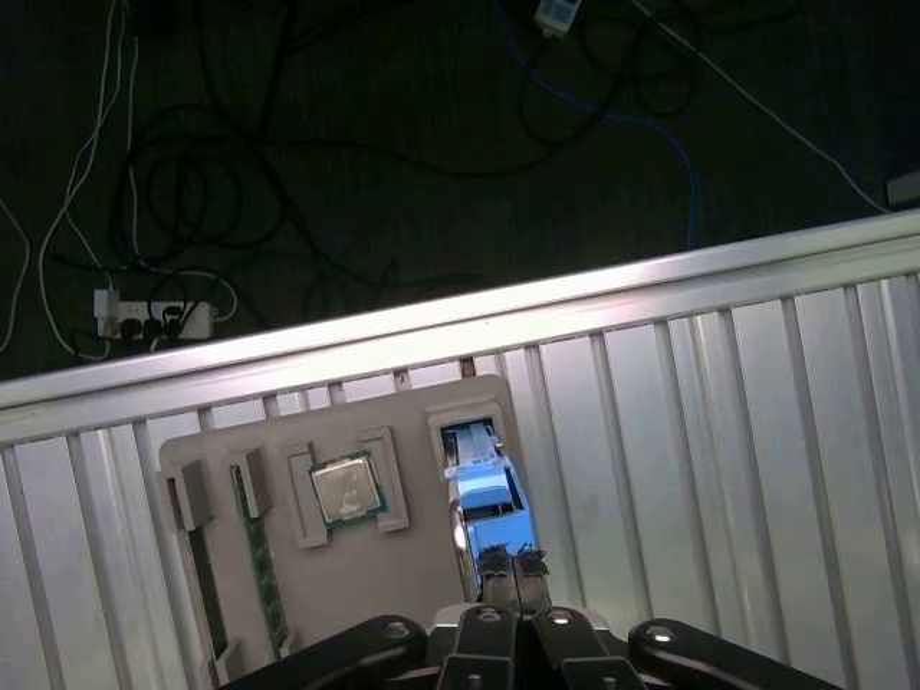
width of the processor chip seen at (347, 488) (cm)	3.4
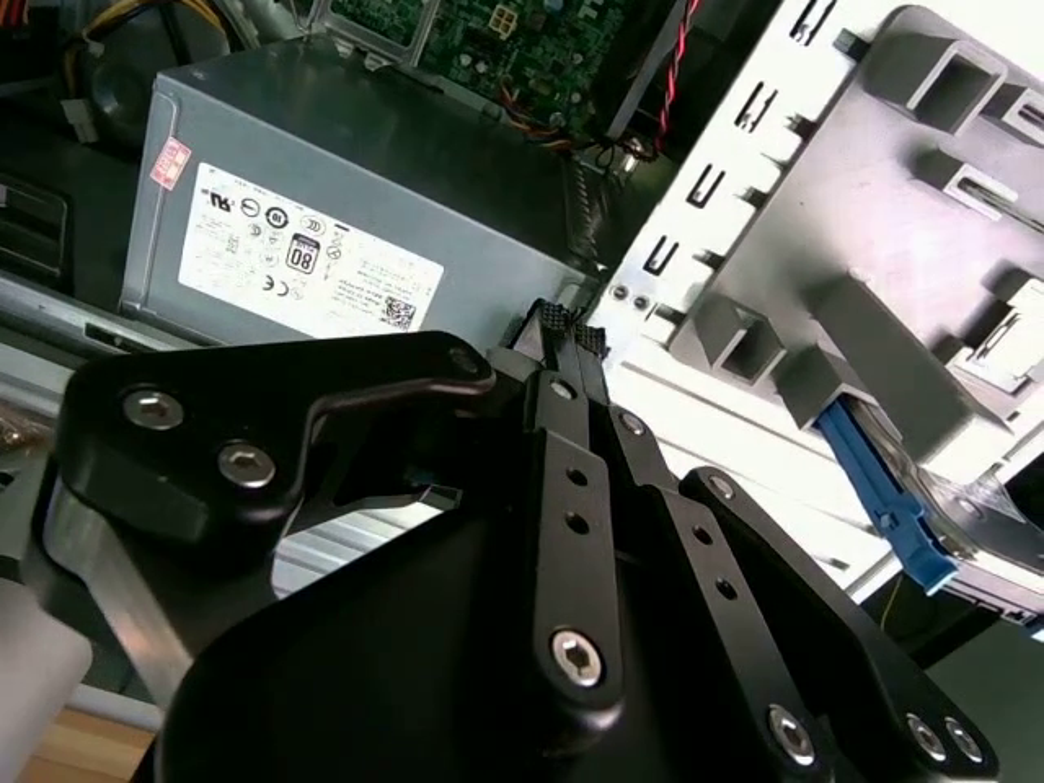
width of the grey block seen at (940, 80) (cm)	3.7
